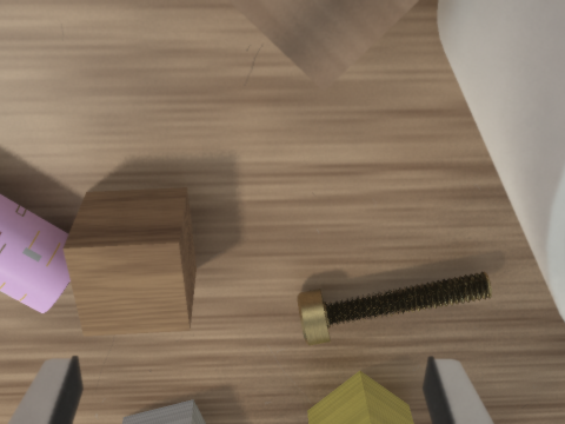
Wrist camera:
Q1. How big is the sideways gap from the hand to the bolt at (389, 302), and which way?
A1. right: 44mm

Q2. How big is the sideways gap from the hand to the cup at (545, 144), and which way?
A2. right: 44mm

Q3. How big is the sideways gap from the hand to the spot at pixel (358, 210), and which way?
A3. right: 34mm

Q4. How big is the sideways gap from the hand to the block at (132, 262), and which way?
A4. left: 37mm

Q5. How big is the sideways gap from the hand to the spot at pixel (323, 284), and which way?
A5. right: 22mm

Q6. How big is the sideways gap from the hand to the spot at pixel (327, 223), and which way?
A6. right: 23mm

